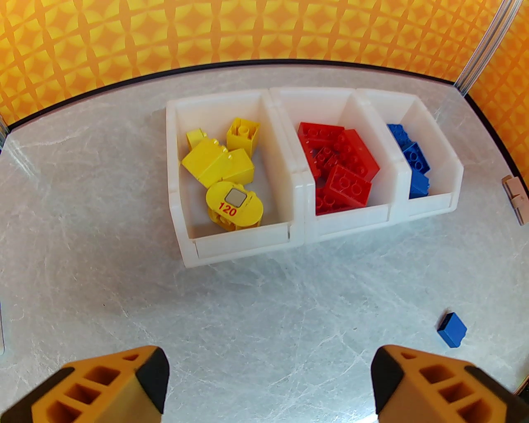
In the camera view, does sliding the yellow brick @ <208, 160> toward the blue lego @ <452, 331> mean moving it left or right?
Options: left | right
right
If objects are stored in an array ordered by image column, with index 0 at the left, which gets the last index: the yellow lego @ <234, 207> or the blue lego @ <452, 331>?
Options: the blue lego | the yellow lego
the blue lego
